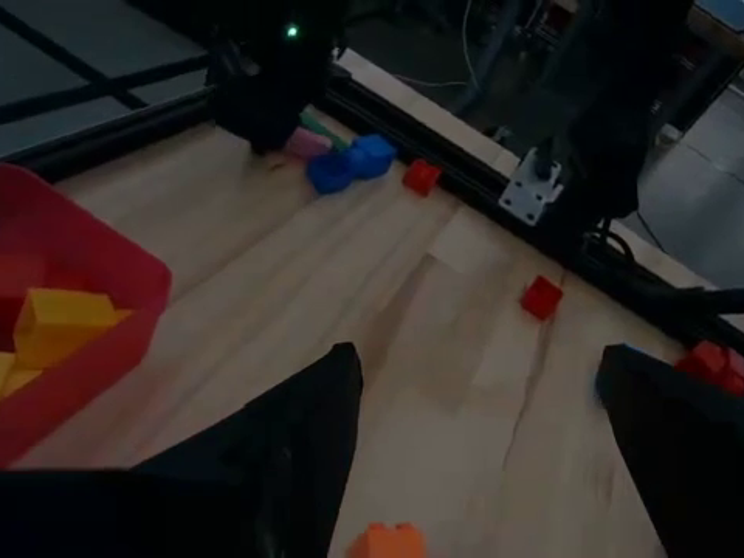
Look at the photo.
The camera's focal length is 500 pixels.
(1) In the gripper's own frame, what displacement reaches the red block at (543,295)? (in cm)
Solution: 8.8 right, 12.5 down, 36.6 forward
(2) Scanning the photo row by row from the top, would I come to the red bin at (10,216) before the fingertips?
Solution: Yes.
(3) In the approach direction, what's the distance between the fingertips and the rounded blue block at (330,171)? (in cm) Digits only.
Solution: 39.4
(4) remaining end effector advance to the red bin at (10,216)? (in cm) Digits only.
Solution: 18.5
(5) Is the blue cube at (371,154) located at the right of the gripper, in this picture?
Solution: No.
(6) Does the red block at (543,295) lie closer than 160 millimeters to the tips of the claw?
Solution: No.
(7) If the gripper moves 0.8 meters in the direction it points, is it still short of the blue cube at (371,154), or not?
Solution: No.
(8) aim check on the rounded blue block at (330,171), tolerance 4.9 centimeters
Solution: No.
